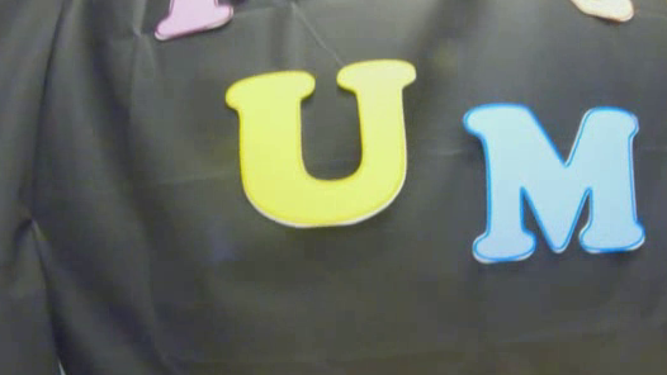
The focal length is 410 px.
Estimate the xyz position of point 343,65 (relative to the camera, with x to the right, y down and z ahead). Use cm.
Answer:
(1.5, -25.3, 70.4)

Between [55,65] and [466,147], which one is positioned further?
[55,65]

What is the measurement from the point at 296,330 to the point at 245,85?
0.521 meters

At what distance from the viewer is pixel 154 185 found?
745 millimetres

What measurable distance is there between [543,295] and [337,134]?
1.602 ft

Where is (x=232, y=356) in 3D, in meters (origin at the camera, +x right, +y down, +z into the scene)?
(-0.201, 0.364, 0.702)

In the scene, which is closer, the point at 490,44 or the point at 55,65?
the point at 490,44

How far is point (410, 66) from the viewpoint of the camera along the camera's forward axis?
0.683m

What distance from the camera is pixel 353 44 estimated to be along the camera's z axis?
0.703 meters

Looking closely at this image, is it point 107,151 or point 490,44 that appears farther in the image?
point 107,151

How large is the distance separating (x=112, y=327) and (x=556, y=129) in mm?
998

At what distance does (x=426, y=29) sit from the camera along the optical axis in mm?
682

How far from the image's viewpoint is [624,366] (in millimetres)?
587

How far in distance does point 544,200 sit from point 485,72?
0.901ft

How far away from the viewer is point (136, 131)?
759 mm

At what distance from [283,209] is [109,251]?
399 millimetres

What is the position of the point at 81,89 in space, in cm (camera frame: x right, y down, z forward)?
(-57.4, -28.6, 78.5)

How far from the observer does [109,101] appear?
30.50 inches

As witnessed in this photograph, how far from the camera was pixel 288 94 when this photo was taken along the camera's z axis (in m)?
0.716

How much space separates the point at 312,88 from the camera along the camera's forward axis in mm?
713

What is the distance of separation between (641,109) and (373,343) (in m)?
0.734
